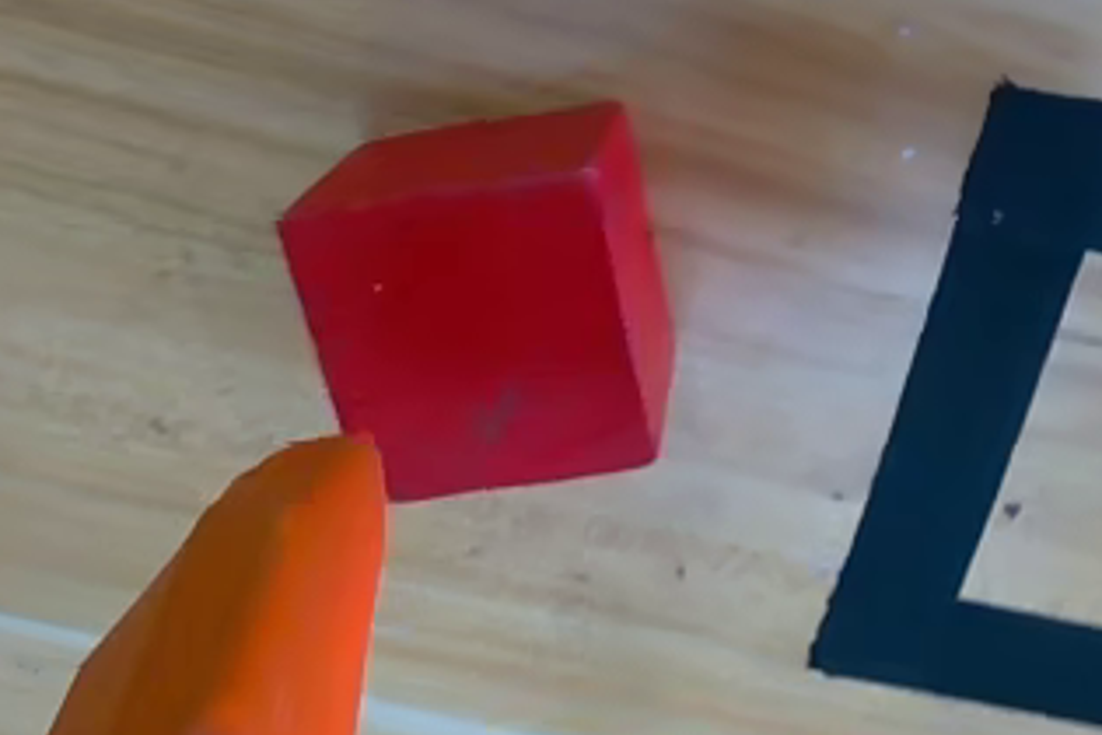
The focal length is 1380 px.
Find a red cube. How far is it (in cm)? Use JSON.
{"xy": [474, 264], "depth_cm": 16.6}
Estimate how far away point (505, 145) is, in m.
0.182
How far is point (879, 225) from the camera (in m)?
0.204
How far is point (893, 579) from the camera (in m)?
0.229
